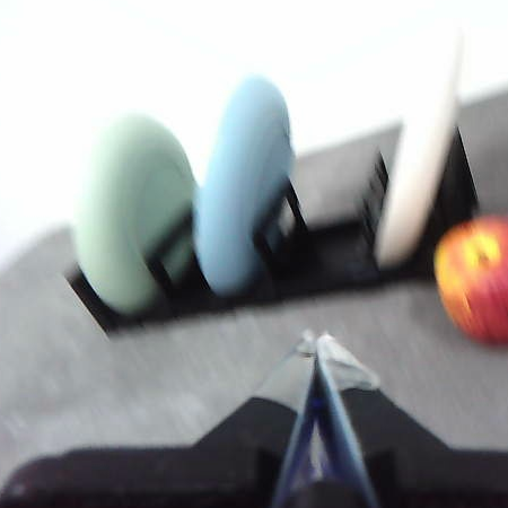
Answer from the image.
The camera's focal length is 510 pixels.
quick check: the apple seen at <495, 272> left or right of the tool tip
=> Right
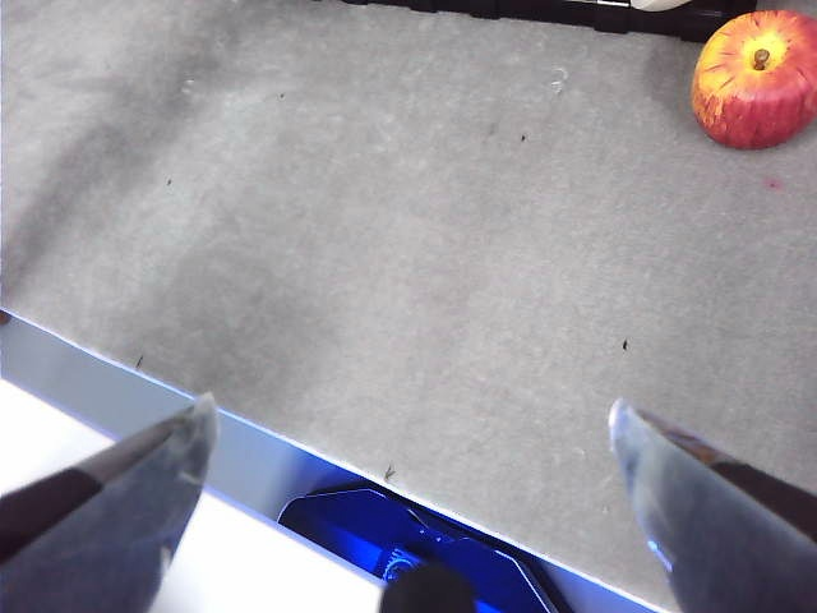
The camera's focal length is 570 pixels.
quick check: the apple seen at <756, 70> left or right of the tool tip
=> Right
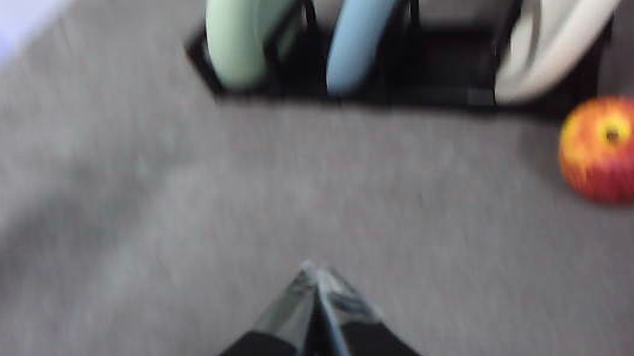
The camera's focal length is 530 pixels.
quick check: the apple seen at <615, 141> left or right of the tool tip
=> Right
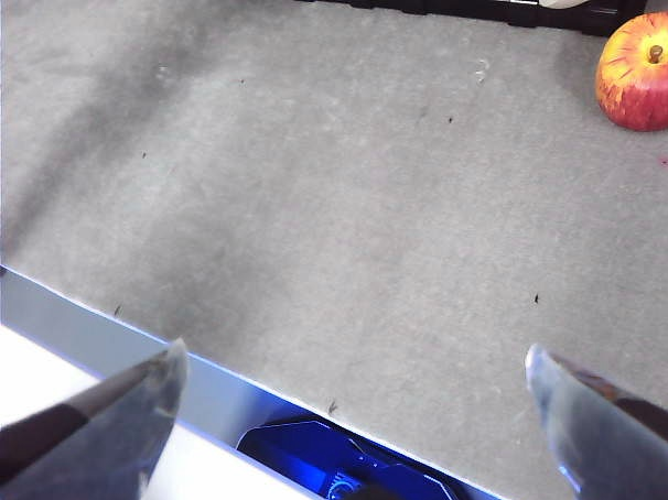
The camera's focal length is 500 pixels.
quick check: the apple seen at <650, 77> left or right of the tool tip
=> Right
